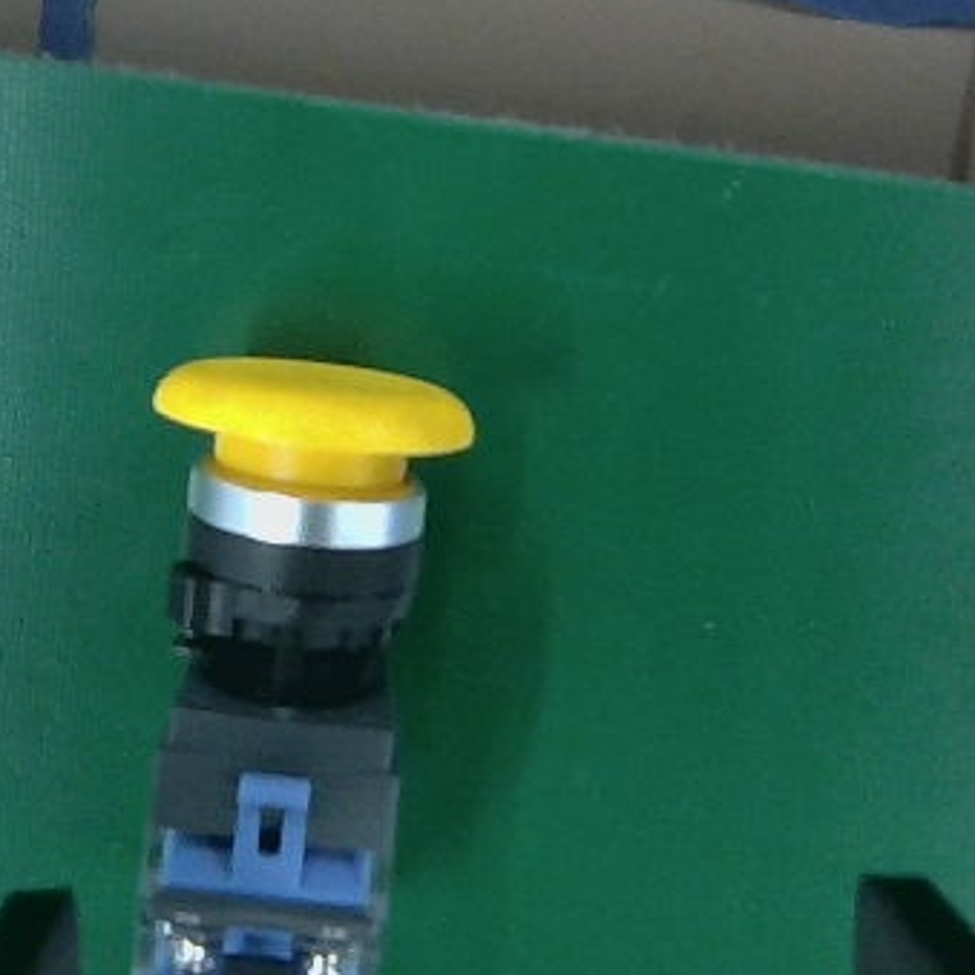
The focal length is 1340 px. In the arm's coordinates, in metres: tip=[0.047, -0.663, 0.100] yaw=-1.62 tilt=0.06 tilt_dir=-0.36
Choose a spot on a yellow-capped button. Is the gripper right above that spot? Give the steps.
Yellow-capped button: pixel (291, 694)
Where the gripper would land: (440, 834)
Error right in the image ~ -0.018 m
Error up in the image ~ 0.027 m
Image right, in the arm's axes = (cos(yaw), sin(yaw)) = (cos(-1.62), sin(-1.62)) = (-0.049, -0.999)
Image up, in the arm's axes = (-sin(yaw), cos(yaw)) = (0.999, -0.049)
Move = error right * image right + error up * image up = -0.018 * (-0.049, -0.999) + 0.027 * (0.999, -0.049) = (0.028, 0.017) m
New position = tip + move = (0.047, -0.663) + (0.028, 0.017) = (0.075, -0.646) m
Distance to move = sqrt(0.028**2 + 0.017**2) = 0.033 m
Lined up (within 0.02 m)? 0.033 >= 0.02, so no
